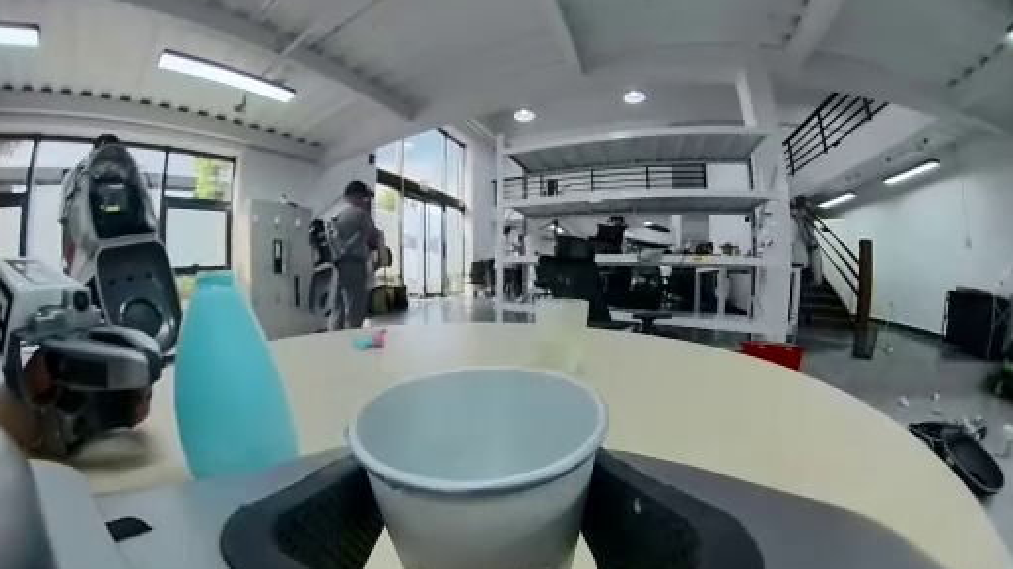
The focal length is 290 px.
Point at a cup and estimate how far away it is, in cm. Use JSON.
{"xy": [560, 321], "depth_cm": 39.0}
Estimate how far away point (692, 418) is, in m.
0.242
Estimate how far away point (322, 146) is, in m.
3.955
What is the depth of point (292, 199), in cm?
382.1
